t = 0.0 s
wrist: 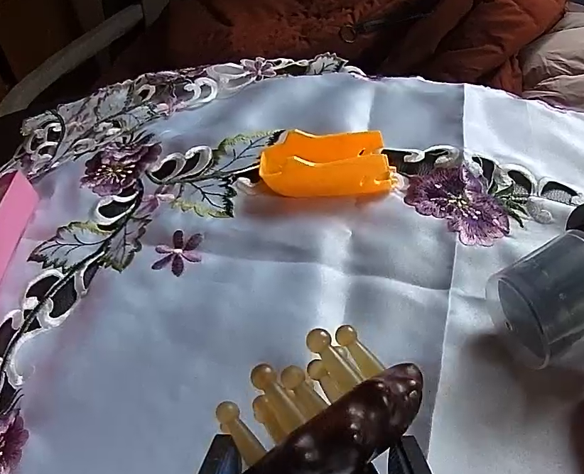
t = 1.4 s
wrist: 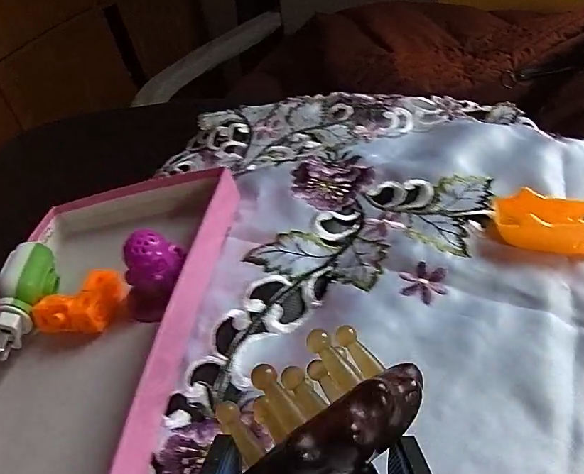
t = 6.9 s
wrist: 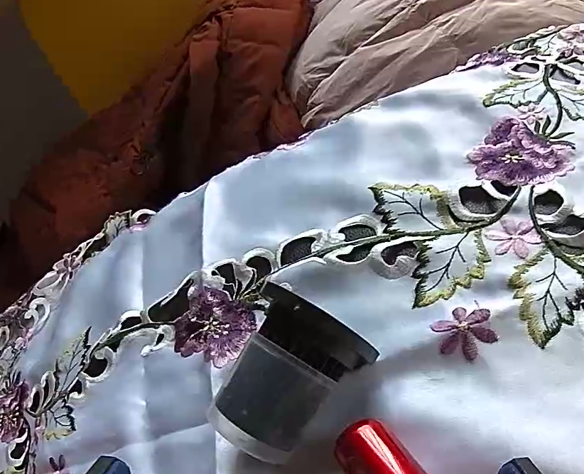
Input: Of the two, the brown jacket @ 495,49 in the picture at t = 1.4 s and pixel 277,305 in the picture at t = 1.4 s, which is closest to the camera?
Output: pixel 277,305 in the picture at t = 1.4 s
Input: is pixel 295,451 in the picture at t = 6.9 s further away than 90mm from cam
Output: yes
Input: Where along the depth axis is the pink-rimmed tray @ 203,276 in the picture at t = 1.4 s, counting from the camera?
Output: 262mm
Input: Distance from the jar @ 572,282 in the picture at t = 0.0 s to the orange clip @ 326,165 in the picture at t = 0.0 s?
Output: 129mm
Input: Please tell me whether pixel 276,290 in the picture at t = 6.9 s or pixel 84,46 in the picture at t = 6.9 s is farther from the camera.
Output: pixel 84,46 in the picture at t = 6.9 s
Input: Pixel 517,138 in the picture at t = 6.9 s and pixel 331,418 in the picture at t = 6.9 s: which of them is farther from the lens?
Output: pixel 517,138 in the picture at t = 6.9 s
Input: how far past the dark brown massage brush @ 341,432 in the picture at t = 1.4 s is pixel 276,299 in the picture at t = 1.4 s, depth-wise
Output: 162mm
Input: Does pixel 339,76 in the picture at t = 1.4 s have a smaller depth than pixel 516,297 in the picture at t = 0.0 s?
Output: no
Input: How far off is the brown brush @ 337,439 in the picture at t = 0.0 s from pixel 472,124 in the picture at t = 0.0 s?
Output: 241mm
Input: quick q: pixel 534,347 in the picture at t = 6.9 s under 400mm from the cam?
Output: yes
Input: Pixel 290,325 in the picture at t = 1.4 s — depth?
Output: 240mm
